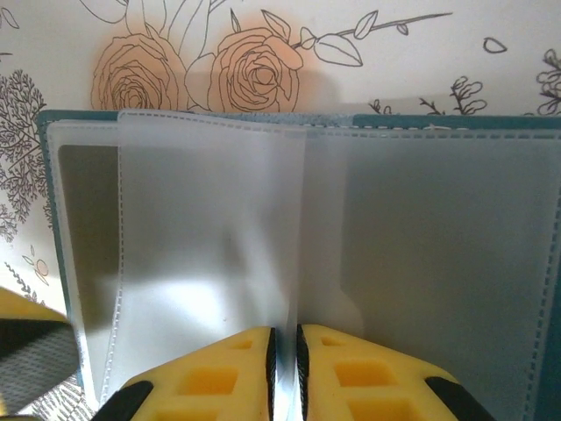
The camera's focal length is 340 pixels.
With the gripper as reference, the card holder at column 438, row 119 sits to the right.
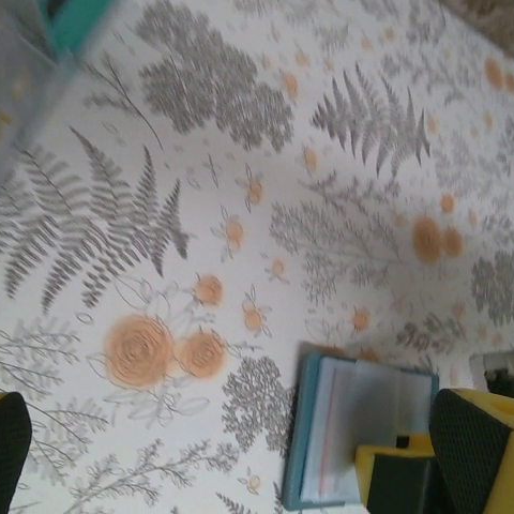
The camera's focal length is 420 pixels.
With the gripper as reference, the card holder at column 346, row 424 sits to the right.
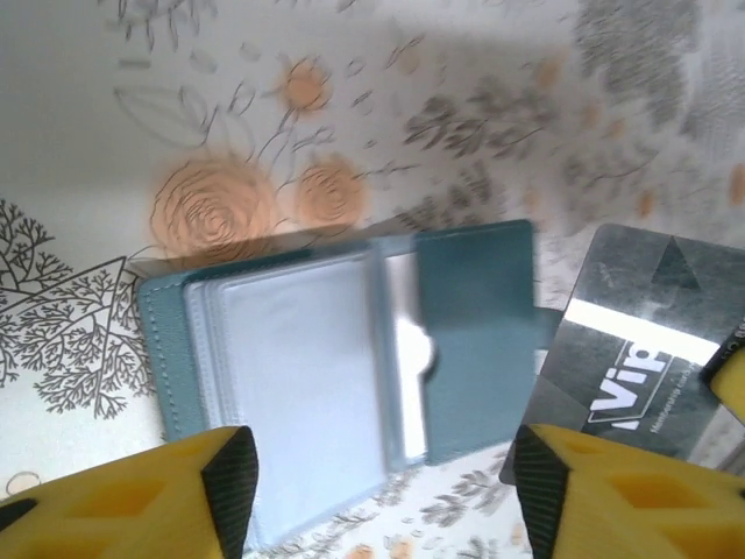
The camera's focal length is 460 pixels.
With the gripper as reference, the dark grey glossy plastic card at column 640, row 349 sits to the right.
